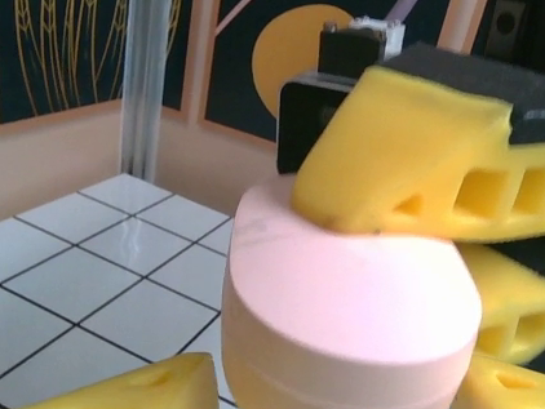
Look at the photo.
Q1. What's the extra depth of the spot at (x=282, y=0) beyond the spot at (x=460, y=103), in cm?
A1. 60.0 centimetres

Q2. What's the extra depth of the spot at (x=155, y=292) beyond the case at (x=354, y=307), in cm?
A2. 50.5 centimetres

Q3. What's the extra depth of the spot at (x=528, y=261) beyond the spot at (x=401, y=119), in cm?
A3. 2.9 centimetres

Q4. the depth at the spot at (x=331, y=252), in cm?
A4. 7.9 centimetres

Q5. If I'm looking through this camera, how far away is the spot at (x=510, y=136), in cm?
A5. 8.2 centimetres

